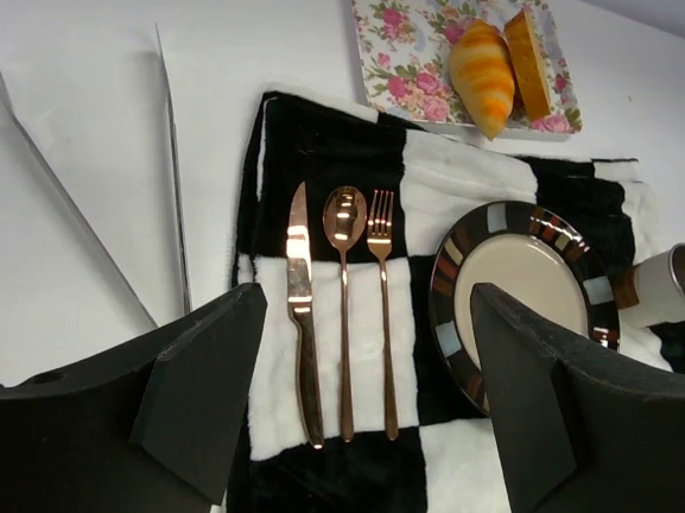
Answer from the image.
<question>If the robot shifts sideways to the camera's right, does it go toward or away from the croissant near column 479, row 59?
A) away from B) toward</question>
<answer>B) toward</answer>
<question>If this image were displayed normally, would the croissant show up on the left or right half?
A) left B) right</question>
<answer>B) right</answer>
